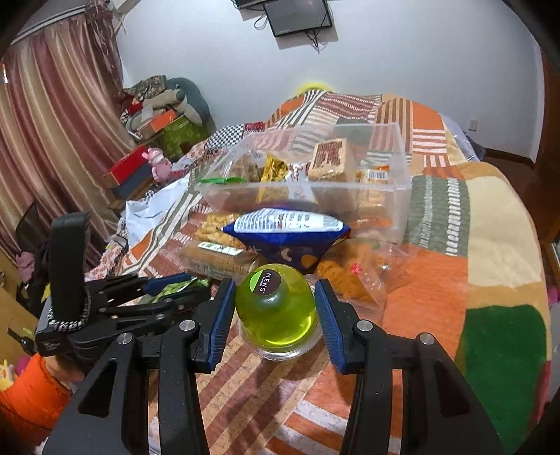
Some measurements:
Query: How far does the green jelly cup at [277, 312] lie from the point of view of this shot? I need it in inches.
Result: 4.0 in
Query: Find the distance between the spot at pixel [352, 252] and the camera. I need it in inches.
Result: 6.7 in
Query: The spot at pixel [209, 187] is it farther from camera than the spot at pixel [333, 257]?
Result: Yes
Query: is the spot at pixel [312, 193] further away than 20 in from cam
Result: No
Query: Is the spot at pixel [103, 326] nearer to the point the photo was taken from than the spot at pixel [192, 195]?
Result: Yes
Query: Need depth of the spot at pixel [292, 385] from the camera. I need it in inches.
Result: 5.2 in
Query: What distance is there between the spot at pixel [192, 195] and the green jelly cup at [277, 312]? I need it in inches.
Result: 15.0 in
Query: What's the length of the vector from the spot at pixel [103, 326] to the spot at pixel [333, 257]? I need it in inches.
Result: 7.5 in
